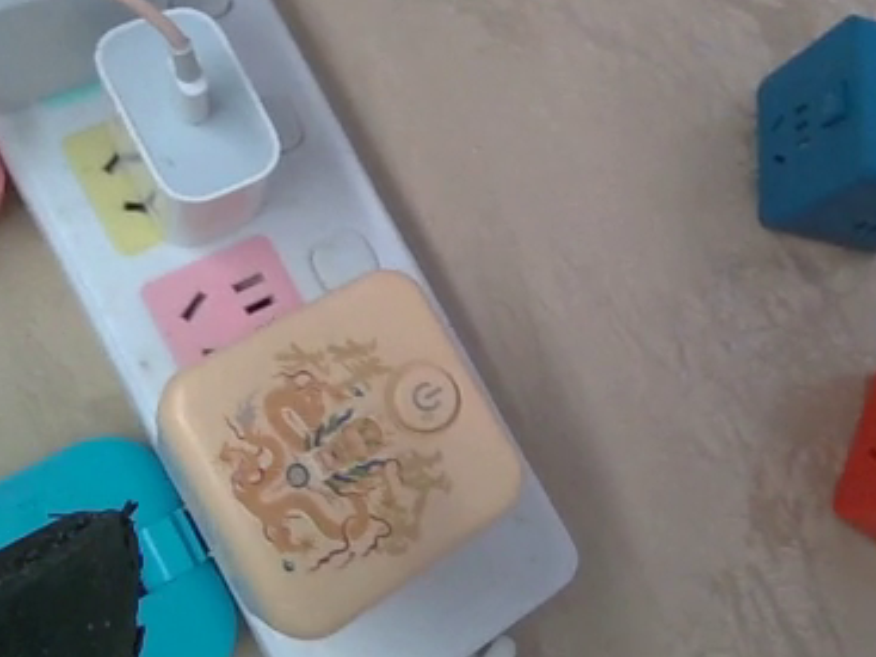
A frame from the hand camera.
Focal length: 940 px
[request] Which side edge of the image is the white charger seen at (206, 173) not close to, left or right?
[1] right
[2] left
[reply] [1]
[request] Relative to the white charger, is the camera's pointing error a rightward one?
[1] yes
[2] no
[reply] [1]
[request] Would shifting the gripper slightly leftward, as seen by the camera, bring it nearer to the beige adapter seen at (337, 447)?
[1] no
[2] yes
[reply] [2]
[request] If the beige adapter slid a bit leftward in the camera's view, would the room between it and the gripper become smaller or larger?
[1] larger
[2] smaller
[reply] [1]
